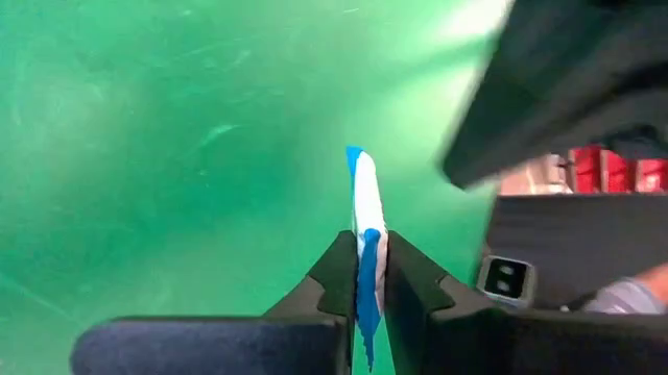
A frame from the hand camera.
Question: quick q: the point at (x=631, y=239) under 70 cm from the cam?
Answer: no

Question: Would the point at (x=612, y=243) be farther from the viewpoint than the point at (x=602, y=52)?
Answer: yes

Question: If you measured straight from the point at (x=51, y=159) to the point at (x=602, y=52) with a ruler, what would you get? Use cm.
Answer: 14.7 cm

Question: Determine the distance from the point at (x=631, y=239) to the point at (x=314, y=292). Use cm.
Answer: 173.3 cm

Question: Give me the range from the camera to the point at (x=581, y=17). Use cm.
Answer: 8.5 cm

